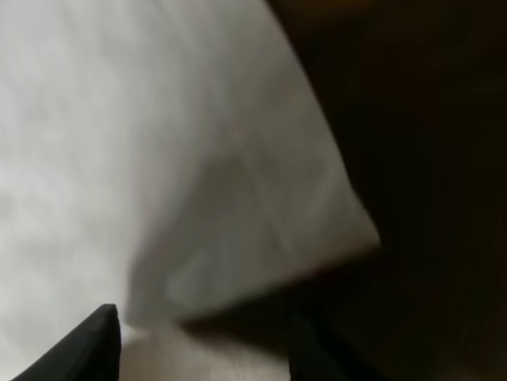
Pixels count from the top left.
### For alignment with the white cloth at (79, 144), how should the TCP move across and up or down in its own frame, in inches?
left by 1.4 in and up by 1.5 in

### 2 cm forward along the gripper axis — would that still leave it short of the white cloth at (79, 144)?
yes

